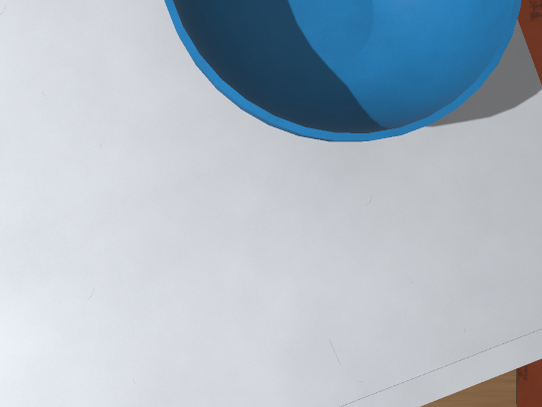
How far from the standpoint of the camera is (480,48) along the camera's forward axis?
268 millimetres

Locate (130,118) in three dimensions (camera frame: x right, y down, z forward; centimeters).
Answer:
(-6.3, -3.8, 28.9)

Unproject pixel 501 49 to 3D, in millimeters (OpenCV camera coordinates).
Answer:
(90, -61, 254)

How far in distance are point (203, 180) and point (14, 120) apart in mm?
87

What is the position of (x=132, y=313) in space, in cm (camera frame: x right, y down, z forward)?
(-6.1, 4.8, 28.2)

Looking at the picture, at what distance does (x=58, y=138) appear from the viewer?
0.930ft

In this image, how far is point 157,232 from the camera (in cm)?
28.7

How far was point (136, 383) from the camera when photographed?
280 mm

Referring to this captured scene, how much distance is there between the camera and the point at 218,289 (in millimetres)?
288

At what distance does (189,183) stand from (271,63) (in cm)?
6.7

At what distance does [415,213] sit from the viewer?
30.6 cm

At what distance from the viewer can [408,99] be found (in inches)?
11.05

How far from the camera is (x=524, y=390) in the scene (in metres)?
1.554

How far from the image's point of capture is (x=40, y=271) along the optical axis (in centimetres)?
27.7
